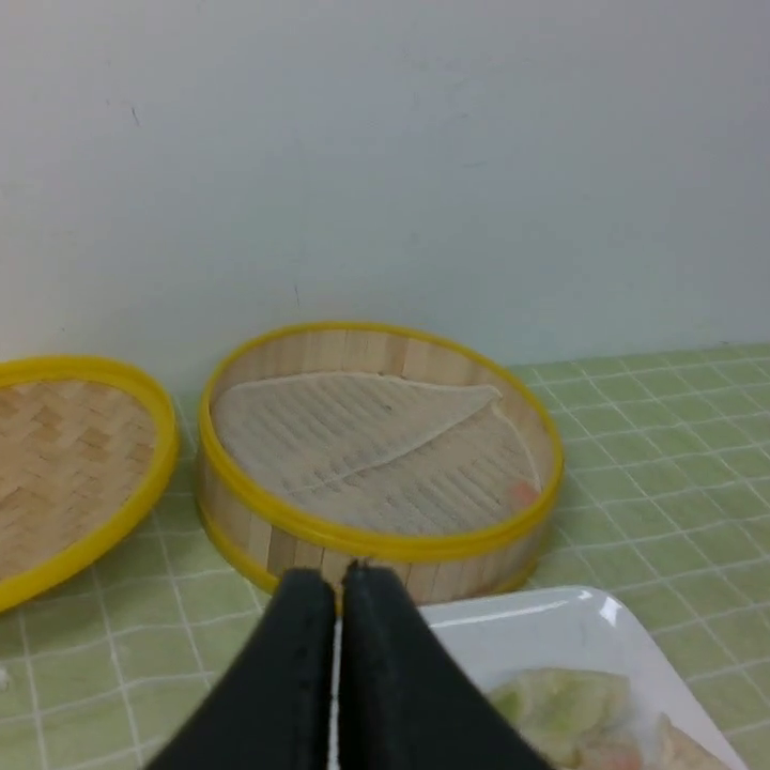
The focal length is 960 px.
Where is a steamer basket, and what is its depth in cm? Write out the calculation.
Position in the image: (271, 536)
Endpoints: (201, 446), (561, 477)
Size in pixels = √((561 - 201)² + (477 - 446)²) = 361 px
Physical size ≈ 24.3 cm
Distance = focal length · physical size / size in pixels = 960 · 24.3 / 361 = 64.6 cm
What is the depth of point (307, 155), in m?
0.704
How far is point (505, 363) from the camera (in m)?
0.893
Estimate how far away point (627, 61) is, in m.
0.742
